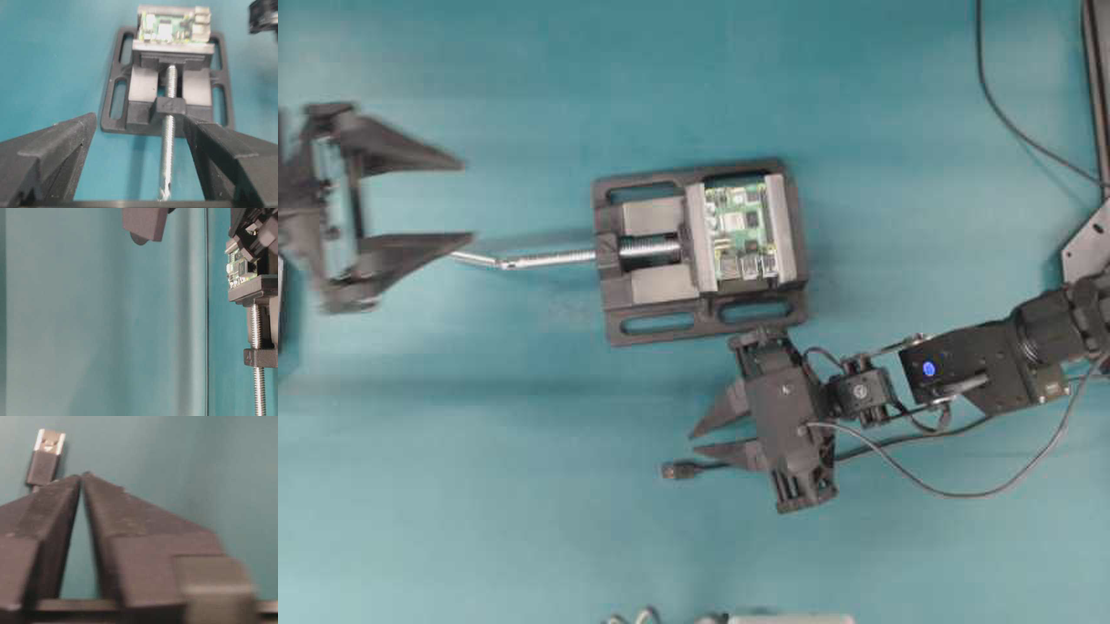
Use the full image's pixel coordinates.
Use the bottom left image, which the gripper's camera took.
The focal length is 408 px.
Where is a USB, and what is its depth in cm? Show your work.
Position in the image: (45, 457)
Opposite edges: (31, 458), (60, 465)
Span in pixels = √((60 - 31)² + (465 - 458)²) = 30 px
Actual span ≈ 1.4 cm
Depth = focal length · actual span / span in pixels = 408 · 1.4 / 30 = 19.0 cm
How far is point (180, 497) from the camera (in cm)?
19.2
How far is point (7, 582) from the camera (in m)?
0.070
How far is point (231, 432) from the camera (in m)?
0.209
